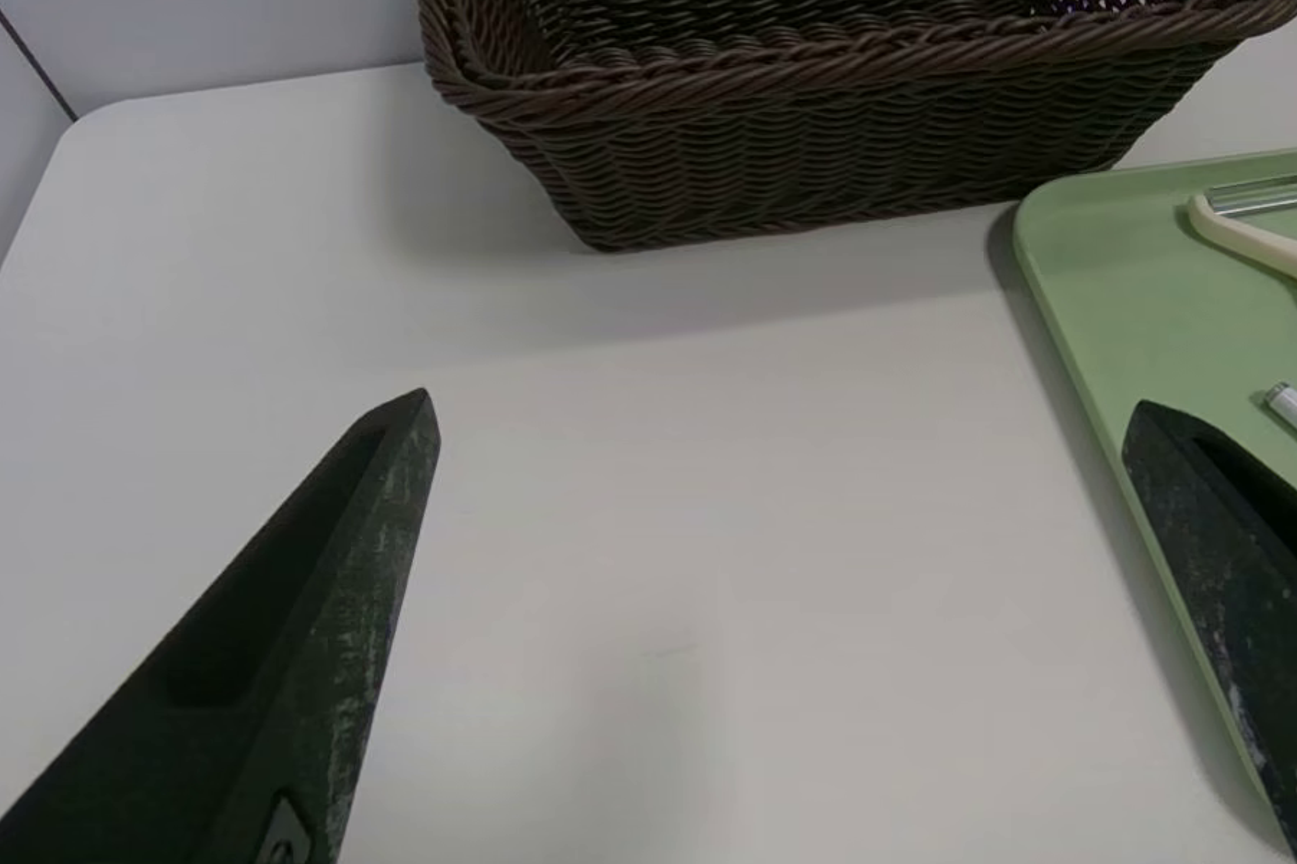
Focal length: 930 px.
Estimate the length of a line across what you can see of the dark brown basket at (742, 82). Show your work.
Real size ≈ 26.3 cm
Edge pixels: (439, 89), (1186, 89)
Size in pixels = 1186 − 439 = 747 px
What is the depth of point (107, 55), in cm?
45.2
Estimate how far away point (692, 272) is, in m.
0.38
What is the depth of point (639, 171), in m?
0.33
